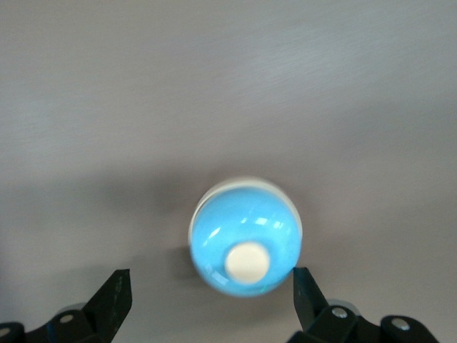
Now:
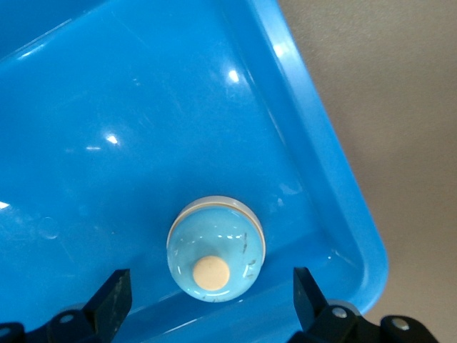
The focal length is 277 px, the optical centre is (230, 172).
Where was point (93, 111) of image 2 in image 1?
out of view
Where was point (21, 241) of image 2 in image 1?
out of view
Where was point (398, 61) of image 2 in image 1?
[32, 150]
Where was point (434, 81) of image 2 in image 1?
[68, 180]
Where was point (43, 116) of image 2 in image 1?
out of view
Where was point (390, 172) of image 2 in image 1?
[18, 259]
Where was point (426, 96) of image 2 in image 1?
[60, 192]
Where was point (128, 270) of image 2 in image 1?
on the gripper
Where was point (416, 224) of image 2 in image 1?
[43, 317]
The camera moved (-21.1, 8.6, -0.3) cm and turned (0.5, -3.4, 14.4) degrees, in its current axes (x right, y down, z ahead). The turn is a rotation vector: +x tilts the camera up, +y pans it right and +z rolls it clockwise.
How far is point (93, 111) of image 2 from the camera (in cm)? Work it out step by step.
Same point in image 1: out of view, so can't triangulate
Depth by eye ≈ 17.9 cm
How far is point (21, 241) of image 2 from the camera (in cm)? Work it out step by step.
Same point in image 1: out of view, so can't triangulate
Depth by eye ≈ 19.7 cm
